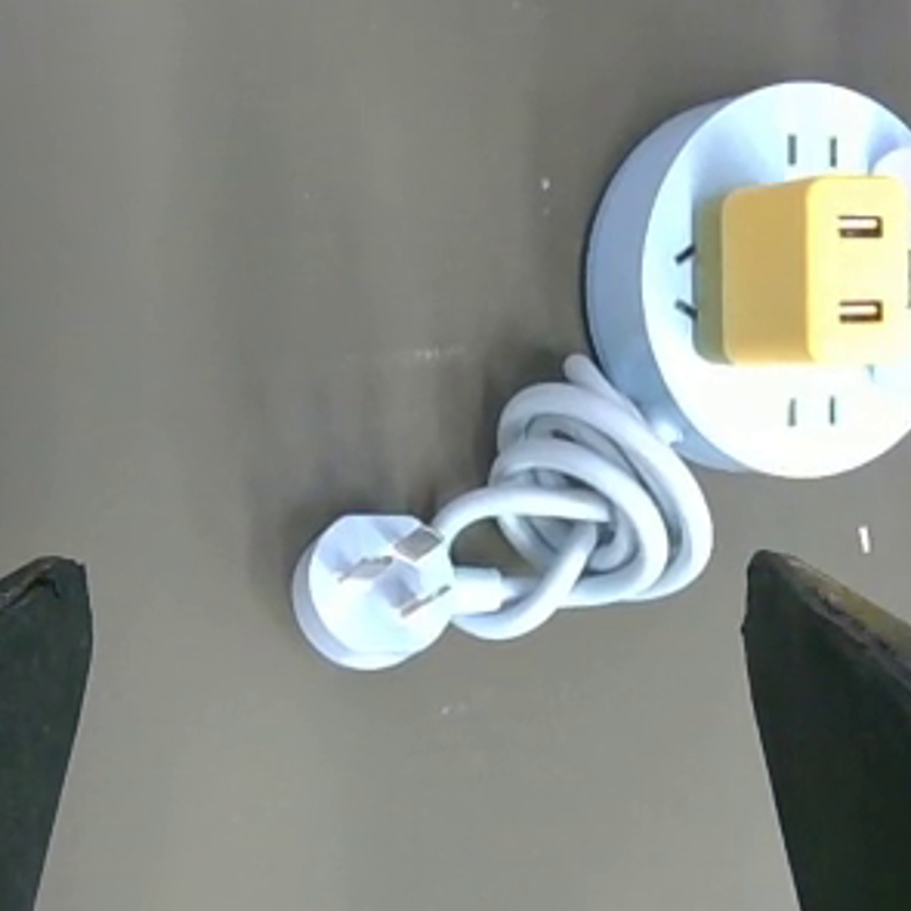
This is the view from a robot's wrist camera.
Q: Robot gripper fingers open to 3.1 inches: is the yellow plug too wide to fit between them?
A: No.
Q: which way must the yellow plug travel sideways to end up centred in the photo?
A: Left.
